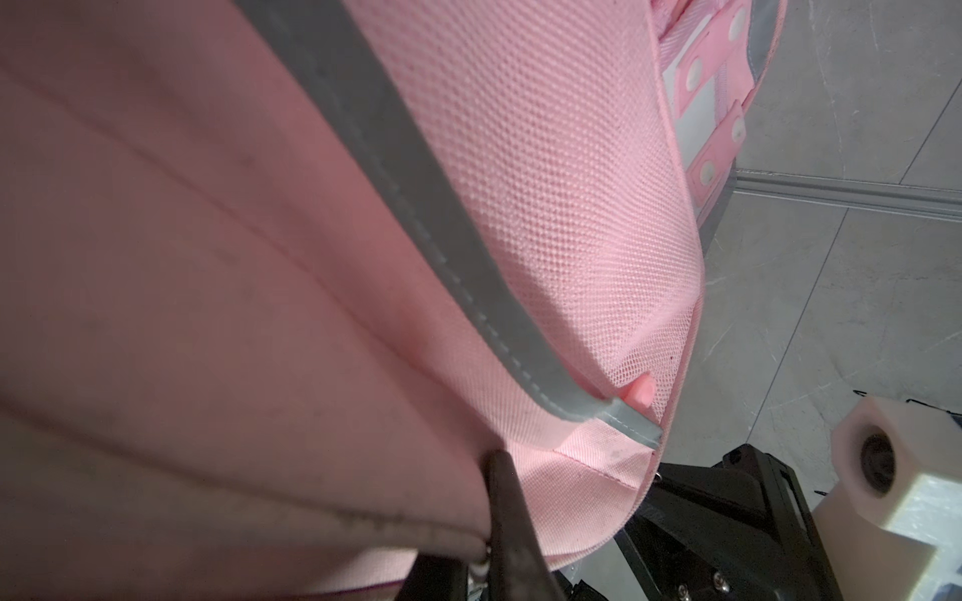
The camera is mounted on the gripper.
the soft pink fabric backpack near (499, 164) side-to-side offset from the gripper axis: right 0.4cm
